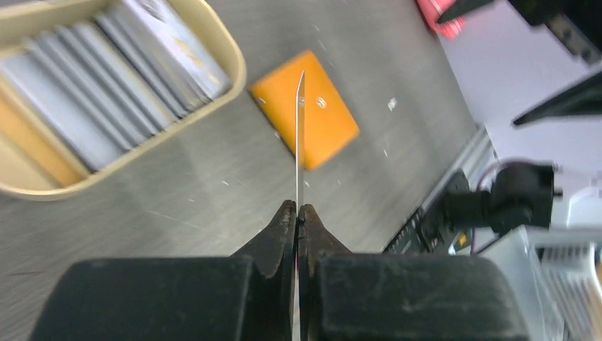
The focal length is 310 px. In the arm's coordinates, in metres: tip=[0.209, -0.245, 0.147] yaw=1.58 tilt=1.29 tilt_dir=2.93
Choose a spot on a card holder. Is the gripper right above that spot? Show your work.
Card holder: pixel (107, 56)
Spot straight below the gripper: (196, 238)
Error right in the picture ≈ -0.089 m
Error up in the picture ≈ 0.108 m
Picture right, in the arm's axes = (cos(yaw), sin(yaw)) = (cos(1.58), sin(1.58)) = (-0.009, 1.000)
Picture up, in the arm's axes = (-sin(yaw), cos(yaw)) = (-1.000, -0.009)
Move = error right × picture right + error up × picture up = -0.089 × (-0.009, 1.000) + 0.108 × (-1.000, -0.009) = (-0.107, -0.090) m
Target = tip + move = (0.209, -0.245) + (-0.107, -0.090) = (0.102, -0.335) m
Distance to move = √((-0.107)² + (-0.090)²) = 0.140 m
Lined up (within 0.02 m)? 0.140 ≥ 0.02, so no
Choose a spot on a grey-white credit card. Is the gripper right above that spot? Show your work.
Grey-white credit card: pixel (55, 106)
Spot straight below the gripper: (196, 238)
Error right in the picture ≈ -0.108 m
Error up in the picture ≈ 0.069 m
Picture right, in the arm's axes = (cos(yaw), sin(yaw)) = (cos(1.58), sin(1.58)) = (-0.009, 1.000)
Picture up, in the arm's axes = (-sin(yaw), cos(yaw)) = (-1.000, -0.009)
Move = error right × picture right + error up × picture up = -0.108 × (-0.009, 1.000) + 0.069 × (-1.000, -0.009) = (-0.068, -0.109) m
Target = tip + move = (0.209, -0.245) + (-0.068, -0.109) = (0.141, -0.354) m
Distance to move = √((-0.068)² + (-0.109)²) = 0.128 m
Lined up (within 0.02 m)? 0.128 ≥ 0.02, so no
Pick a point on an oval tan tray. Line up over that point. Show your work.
Oval tan tray: pixel (34, 17)
Spot straight below the gripper: (196, 238)
Error right in the picture ≈ -0.128 m
Error up in the picture ≈ 0.113 m
Picture right, in the arm's axes = (cos(yaw), sin(yaw)) = (cos(1.58), sin(1.58)) = (-0.009, 1.000)
Picture up, in the arm's axes = (-sin(yaw), cos(yaw)) = (-1.000, -0.009)
Move = error right × picture right + error up × picture up = -0.128 × (-0.009, 1.000) + 0.113 × (-1.000, -0.009) = (-0.112, -0.129) m
Target = tip + move = (0.209, -0.245) + (-0.112, -0.129) = (0.097, -0.374) m
Distance to move = √((-0.112)² + (-0.129)²) = 0.171 m
Lined up to begin with (within 0.02 m)? 0.171 ≥ 0.02, so no
